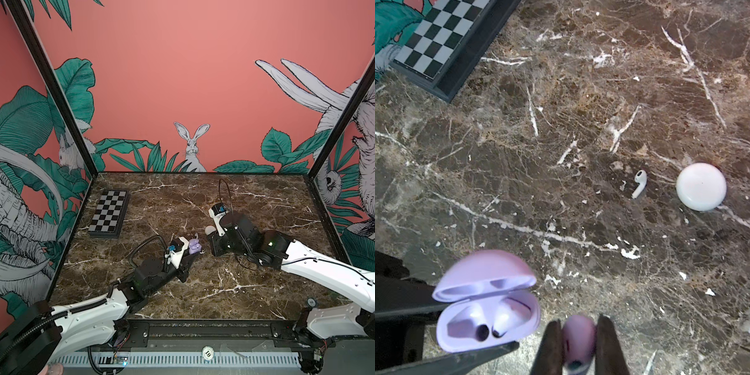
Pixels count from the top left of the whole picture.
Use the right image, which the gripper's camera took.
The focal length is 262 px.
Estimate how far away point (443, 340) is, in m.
0.122
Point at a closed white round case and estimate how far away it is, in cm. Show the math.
Pixel: (702, 187)
Opposite edges: (695, 210), (707, 163)
Size in the image = sqrt((707 - 695)**2 + (210 - 163)**2) = 49 px
Actual size ~ 5.0 cm
Depth = focal length * actual size / size in the image = 262 * 5.0 / 49 = 26.7 cm
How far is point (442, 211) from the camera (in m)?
0.377
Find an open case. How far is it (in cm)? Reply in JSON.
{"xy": [487, 317], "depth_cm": 12.7}
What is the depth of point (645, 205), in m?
0.308
